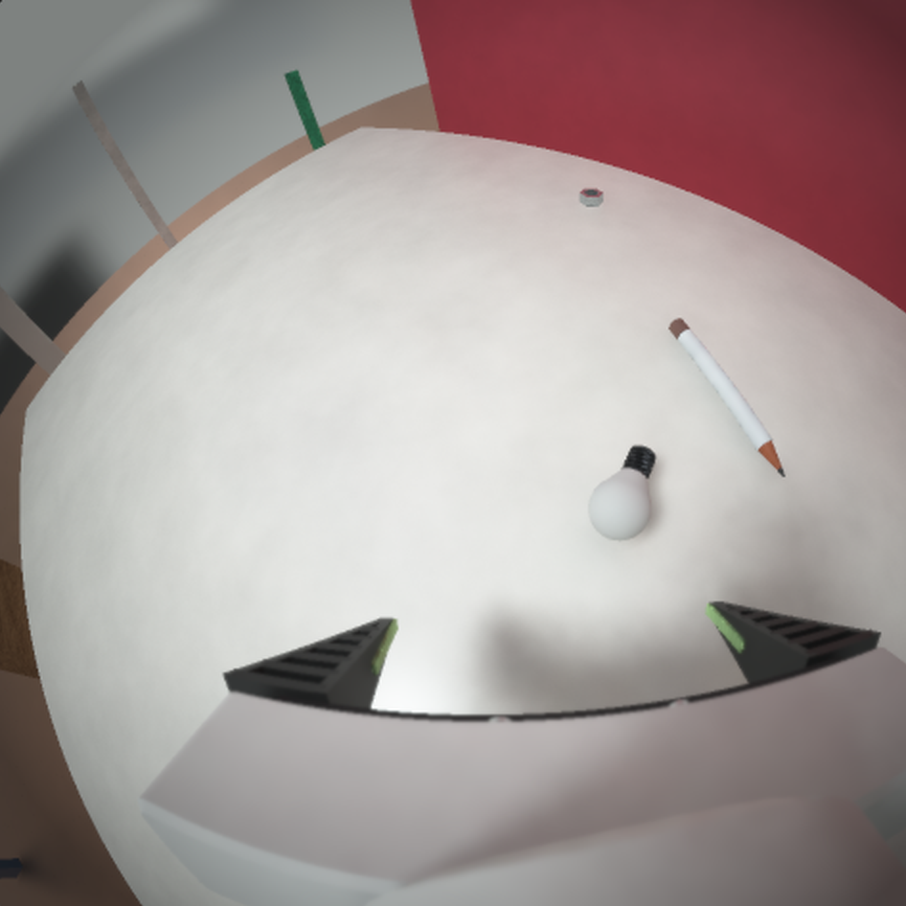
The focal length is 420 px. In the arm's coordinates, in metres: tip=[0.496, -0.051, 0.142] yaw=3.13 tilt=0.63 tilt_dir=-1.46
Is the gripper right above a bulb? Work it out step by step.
Bulb: at (625, 497)
Going straight down, the gripper lands at: (556, 634)
Error right in the picture ≈ 0.031 m
Error up in the picture ≈ 0.052 m
Picture right, in the arm's axes = (cos(yaw), sin(yaw)) = (cos(3.13), sin(3.13)) = (-1.000, 0.012)
Picture up, in the arm's axes = (-sin(yaw), cos(yaw)) = (-0.012, -1.000)
Move = error right × picture right + error up × picture up = 0.031 × (-1.000, 0.012) + 0.052 × (-0.012, -1.000) = (-0.032, -0.052) m
Goal = tip + move = (0.496, -0.051) + (-0.032, -0.052) = (0.464, -0.103) m
Distance to move = √((-0.032)² + (-0.052)²) = 0.061 m
Lined up (within 0.02 m)? 0.061 ≥ 0.02, so no
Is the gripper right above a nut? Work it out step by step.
Nut: at (590, 198)
Going straight down, the gripper lands at: (556, 634)
Error right in the picture ≈ 0.063 m
Error up in the picture ≈ 0.342 m
Picture right, in the arm's axes = (cos(yaw), sin(yaw)) = (cos(3.13), sin(3.13)) = (-1.000, 0.012)
Picture up, in the arm's axes = (-sin(yaw), cos(yaw)) = (-0.012, -1.000)
Move = error right × picture right + error up × picture up = 0.063 × (-1.000, 0.012) + 0.342 × (-0.012, -1.000) = (-0.067, -0.341) m
Goal = tip + move = (0.496, -0.051) + (-0.067, -0.341) = (0.429, -0.392) m
Distance to move = √((-0.067)² + (-0.341)²) = 0.348 m
Lined up (within 0.02 m)? 0.348 ≥ 0.02, so no
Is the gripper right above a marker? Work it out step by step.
Marker: at (726, 391)
Going straight down, the gripper lands at: (556, 634)
Error right in the picture ≈ 0.106 m
Error up in the picture ≈ 0.117 m
Picture right, in the arm's axes = (cos(yaw), sin(yaw)) = (cos(3.13), sin(3.13)) = (-1.000, 0.012)
Picture up, in the arm's axes = (-sin(yaw), cos(yaw)) = (-0.012, -1.000)
Move = error right × picture right + error up × picture up = 0.106 × (-1.000, 0.012) + 0.117 × (-0.012, -1.000) = (-0.107, -0.116) m
Goal = tip + move = (0.496, -0.051) + (-0.107, -0.116) = (0.389, -0.167) m
Distance to move = √((-0.107)² + (-0.116)²) = 0.158 m
Lined up (within 0.02 m)? 0.158 ≥ 0.02, so no
